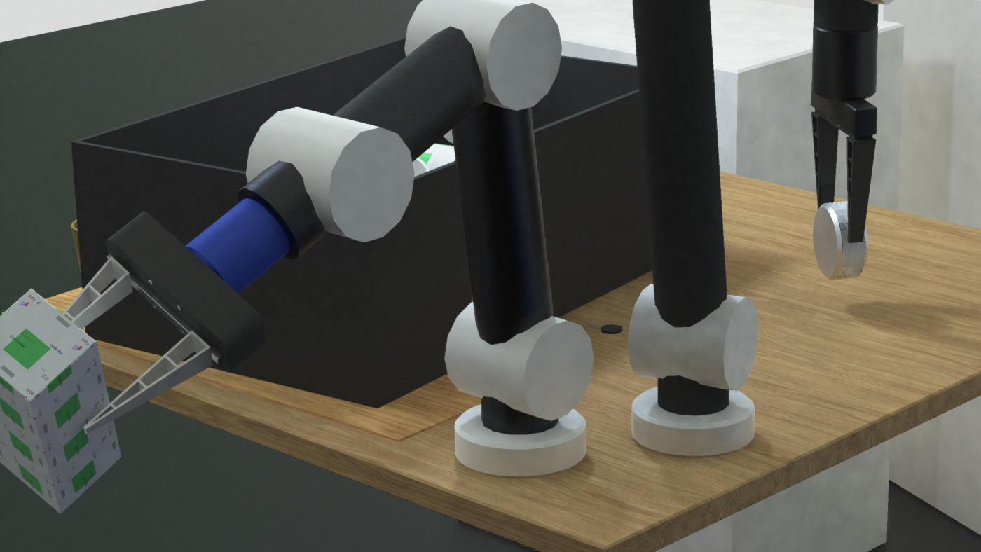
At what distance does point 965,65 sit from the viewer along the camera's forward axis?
12.704 feet

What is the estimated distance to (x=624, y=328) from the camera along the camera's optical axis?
266.0 centimetres

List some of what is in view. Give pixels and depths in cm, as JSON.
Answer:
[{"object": "box", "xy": [52, 403], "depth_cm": 183.1}]

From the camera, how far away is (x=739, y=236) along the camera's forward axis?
297.4 centimetres

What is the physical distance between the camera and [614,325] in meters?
2.663

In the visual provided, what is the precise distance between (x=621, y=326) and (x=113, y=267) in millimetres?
833

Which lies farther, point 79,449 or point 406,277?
point 406,277

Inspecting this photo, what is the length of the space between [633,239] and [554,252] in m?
0.166

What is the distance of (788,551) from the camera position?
3.811m

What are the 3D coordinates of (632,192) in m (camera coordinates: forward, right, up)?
(2.779, 0.161, 0.094)

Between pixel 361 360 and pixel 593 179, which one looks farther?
pixel 593 179

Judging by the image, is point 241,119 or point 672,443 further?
point 241,119

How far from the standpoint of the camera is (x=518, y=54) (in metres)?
2.132

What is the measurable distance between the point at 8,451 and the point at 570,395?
22.31 inches

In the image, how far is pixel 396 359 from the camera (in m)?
2.452

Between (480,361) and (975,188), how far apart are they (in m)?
1.826

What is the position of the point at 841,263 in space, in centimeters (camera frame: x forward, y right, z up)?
(265.1, 38.0, 1.4)

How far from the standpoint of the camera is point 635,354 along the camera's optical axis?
231.4 centimetres
